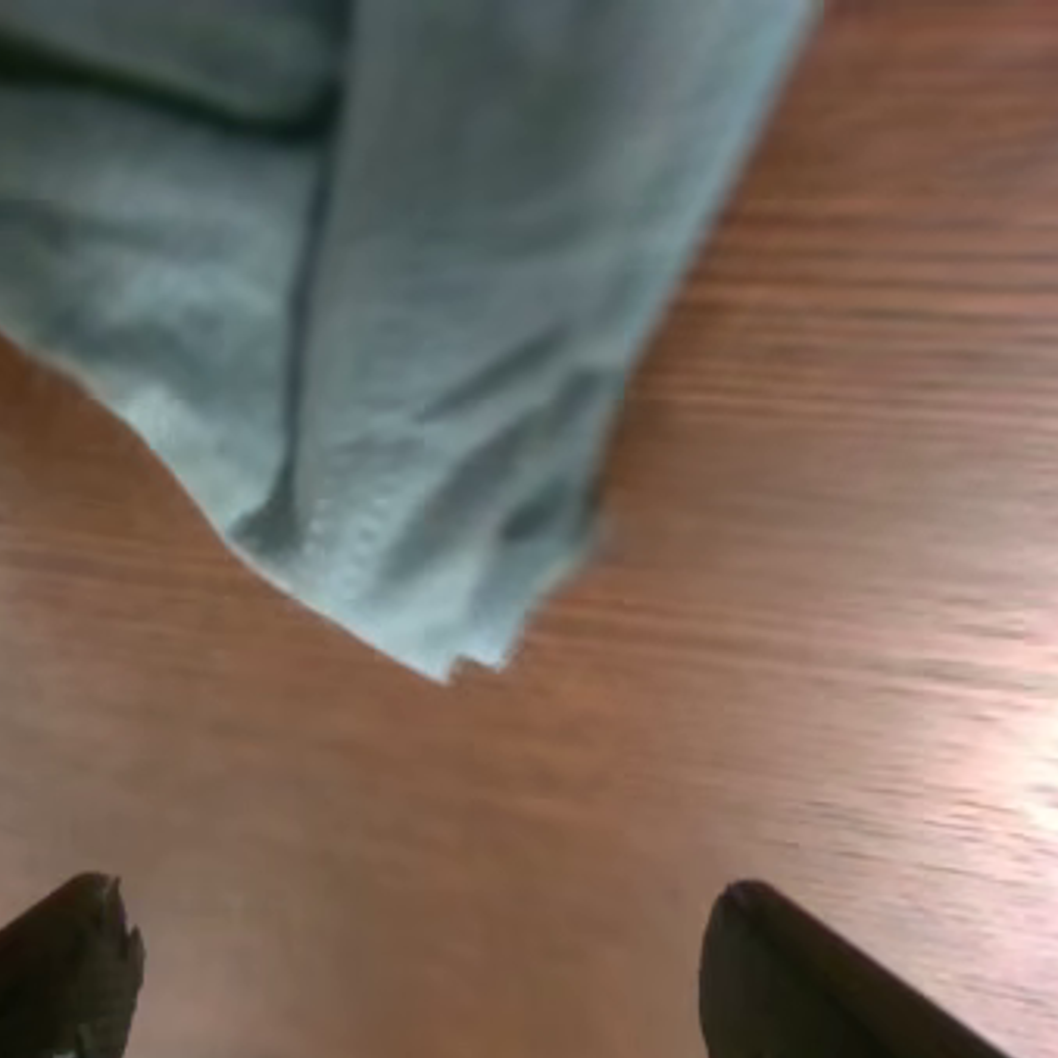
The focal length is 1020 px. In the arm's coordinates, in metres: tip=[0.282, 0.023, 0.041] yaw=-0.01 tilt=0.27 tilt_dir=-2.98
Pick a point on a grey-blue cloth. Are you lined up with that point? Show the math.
Grey-blue cloth: pixel (323, 216)
Spot straight below the gripper: (515, 652)
Offset right in the picture ~ -0.025 m
Offset up in the picture ~ 0.056 m
Picture right, in the arm's axes = (cos(yaw), sin(yaw)) = (cos(-0.01), sin(-0.01)) = (1.000, -0.010)
Picture up, in the arm's axes = (-sin(yaw), cos(yaw)) = (0.010, 1.000)
Move = offset right * picture right + offset up * picture up = -0.025 * (1.000, -0.010) + 0.056 * (0.010, 1.000) = (-0.024, 0.056) m
New position = tip + move = (0.282, 0.023) + (-0.024, 0.056) = (0.258, 0.079) m
Length of the move = sqrt((-0.024)**2 + 0.056**2) = 0.061 m
Lined up (within 0.02 m)? 0.061 >= 0.02, so no
